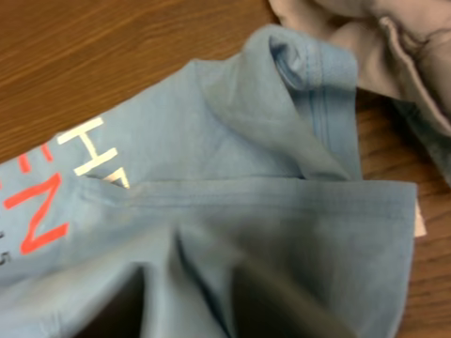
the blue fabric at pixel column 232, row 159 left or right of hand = right
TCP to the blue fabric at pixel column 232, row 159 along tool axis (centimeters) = 9.8
